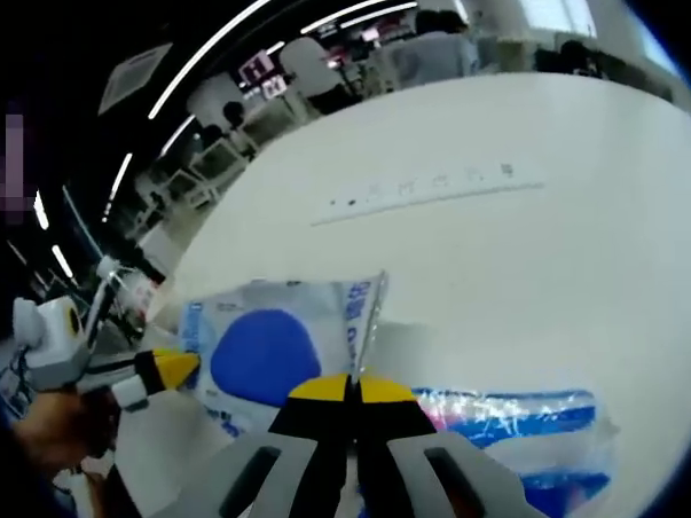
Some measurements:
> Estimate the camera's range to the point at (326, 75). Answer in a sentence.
The distance from the camera to the point at (326, 75) comes out to 193.8 cm.
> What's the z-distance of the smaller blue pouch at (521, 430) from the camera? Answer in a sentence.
Measured from the camera, the smaller blue pouch at (521, 430) is 8.2 cm away.
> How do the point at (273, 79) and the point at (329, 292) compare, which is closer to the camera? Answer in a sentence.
Of the point at (329, 292) and the point at (273, 79), the one nearer the lens is the point at (329, 292).
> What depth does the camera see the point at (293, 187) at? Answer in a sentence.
The depth at the point at (293, 187) is 43.5 cm.
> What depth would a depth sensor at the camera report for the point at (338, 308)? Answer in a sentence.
The depth at the point at (338, 308) is 14.6 cm.
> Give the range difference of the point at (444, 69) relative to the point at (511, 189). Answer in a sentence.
How much farther the point at (444, 69) is than the point at (511, 189) from the camera: 72.4 cm.
